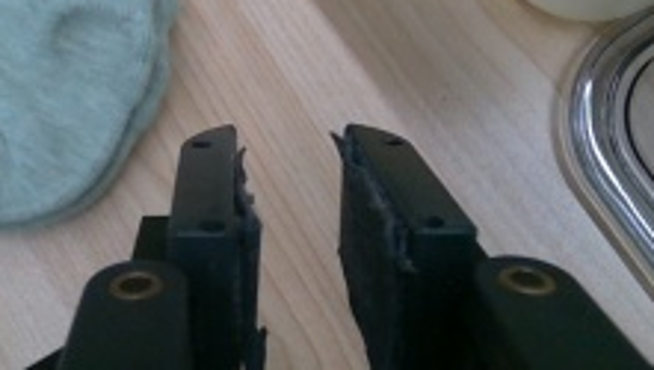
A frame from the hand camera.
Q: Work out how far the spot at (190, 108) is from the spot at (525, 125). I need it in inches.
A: 3.3 in or so.
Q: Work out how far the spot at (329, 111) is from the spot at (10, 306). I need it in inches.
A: 3.6 in or so.
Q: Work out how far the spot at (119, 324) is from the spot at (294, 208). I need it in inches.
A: 3.9 in or so.
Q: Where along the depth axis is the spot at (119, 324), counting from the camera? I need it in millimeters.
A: 62 mm, roughly.
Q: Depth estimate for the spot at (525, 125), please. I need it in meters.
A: Its depth is about 0.168 m.
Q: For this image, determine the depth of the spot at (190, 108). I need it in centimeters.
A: It's about 15.8 cm away.
